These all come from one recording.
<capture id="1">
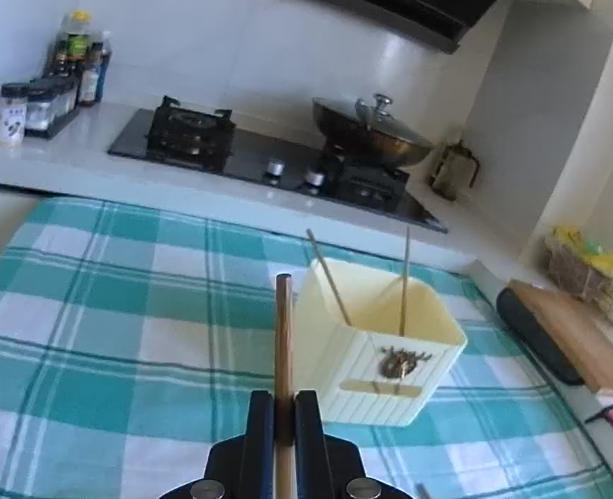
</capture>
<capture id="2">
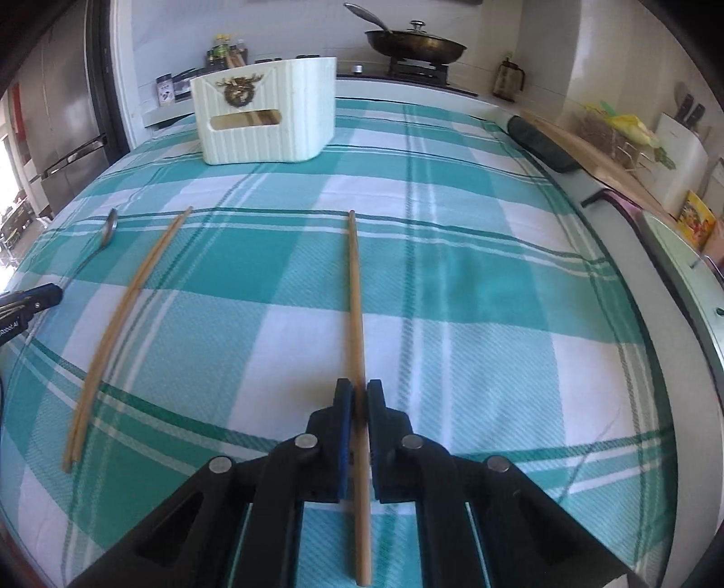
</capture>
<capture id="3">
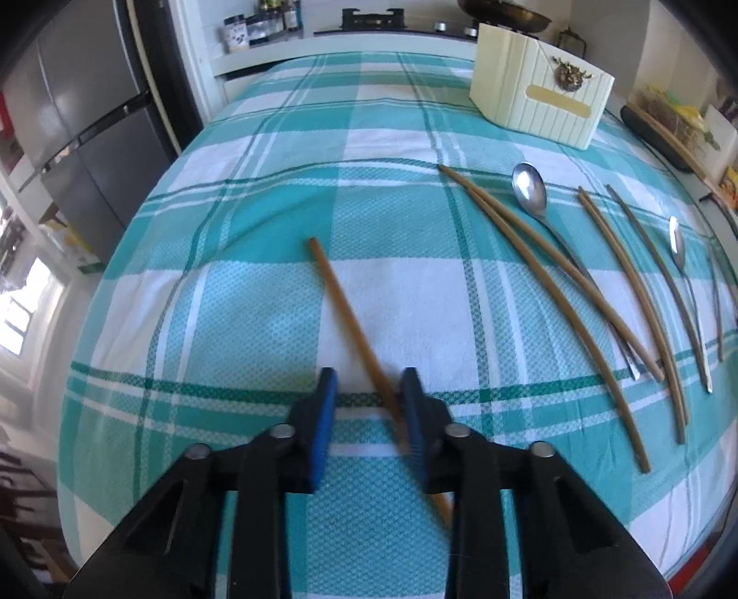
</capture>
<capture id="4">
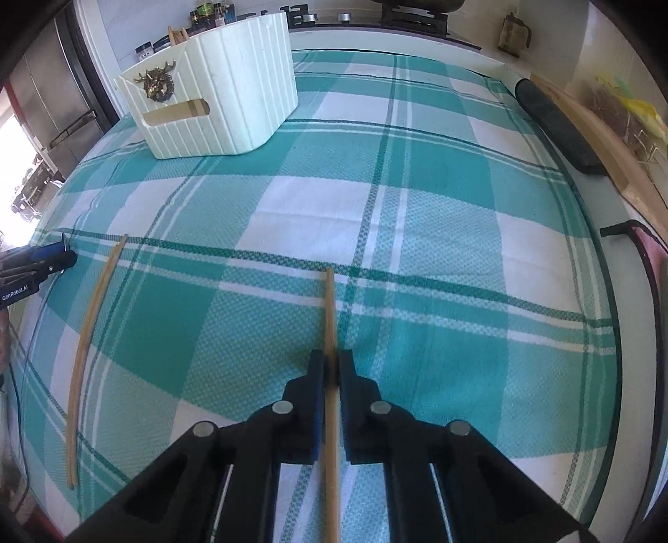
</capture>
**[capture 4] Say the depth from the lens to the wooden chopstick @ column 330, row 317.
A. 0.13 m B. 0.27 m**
A

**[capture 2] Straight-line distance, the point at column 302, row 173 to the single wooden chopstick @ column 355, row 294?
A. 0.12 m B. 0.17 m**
B

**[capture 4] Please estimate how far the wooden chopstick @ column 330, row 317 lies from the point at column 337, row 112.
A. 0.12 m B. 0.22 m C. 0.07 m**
B

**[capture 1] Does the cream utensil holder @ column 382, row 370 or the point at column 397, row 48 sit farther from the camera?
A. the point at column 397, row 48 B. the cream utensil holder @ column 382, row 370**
A

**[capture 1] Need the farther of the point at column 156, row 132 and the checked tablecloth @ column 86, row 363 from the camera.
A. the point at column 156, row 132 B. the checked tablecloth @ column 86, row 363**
A

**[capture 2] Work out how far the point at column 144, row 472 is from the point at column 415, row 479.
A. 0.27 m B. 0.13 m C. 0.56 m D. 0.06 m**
B

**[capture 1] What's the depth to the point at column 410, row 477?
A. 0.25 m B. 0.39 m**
B

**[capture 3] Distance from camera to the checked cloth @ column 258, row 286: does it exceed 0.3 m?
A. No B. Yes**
A

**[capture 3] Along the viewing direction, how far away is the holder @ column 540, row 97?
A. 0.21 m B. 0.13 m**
A

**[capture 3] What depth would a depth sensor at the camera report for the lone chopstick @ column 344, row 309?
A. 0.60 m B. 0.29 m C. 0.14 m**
C

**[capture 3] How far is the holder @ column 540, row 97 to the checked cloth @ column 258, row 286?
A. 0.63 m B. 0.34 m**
B

